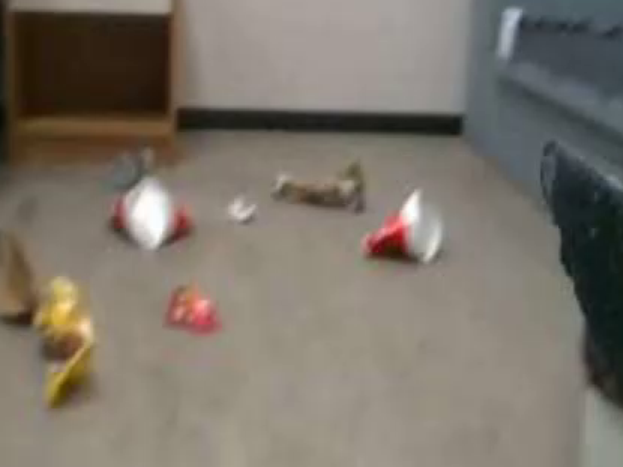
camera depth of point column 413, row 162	1.83 m
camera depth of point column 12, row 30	1.46 m
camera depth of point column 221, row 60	1.88 m
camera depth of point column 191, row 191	1.48 m
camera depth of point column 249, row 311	1.08 m
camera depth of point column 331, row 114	1.98 m
